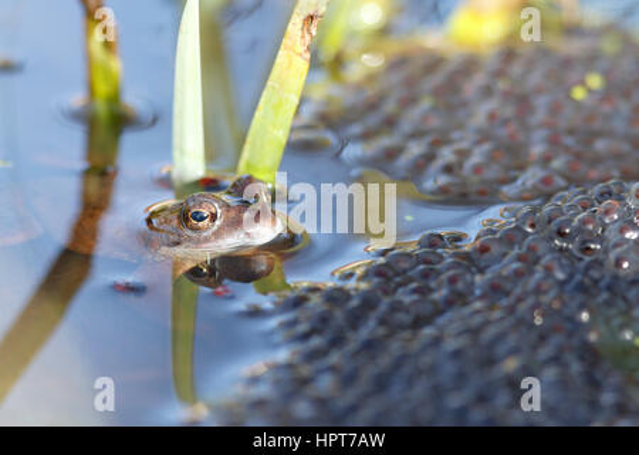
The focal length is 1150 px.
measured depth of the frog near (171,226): 22.4 cm
